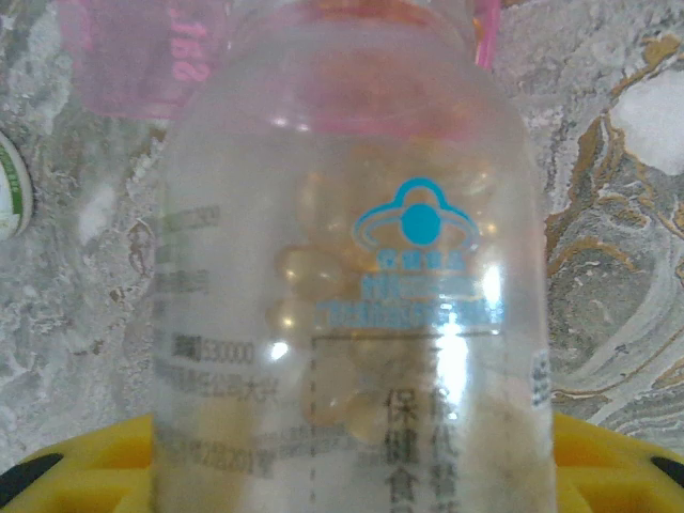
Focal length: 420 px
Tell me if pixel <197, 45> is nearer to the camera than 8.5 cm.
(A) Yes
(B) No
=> B
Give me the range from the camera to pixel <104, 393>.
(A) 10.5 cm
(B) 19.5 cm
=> B
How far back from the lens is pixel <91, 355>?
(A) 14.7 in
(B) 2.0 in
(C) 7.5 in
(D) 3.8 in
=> C
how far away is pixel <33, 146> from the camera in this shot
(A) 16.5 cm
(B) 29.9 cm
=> A
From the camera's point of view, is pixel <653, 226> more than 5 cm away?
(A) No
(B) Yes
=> B
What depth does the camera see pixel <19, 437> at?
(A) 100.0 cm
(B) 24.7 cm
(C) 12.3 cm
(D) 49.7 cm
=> B
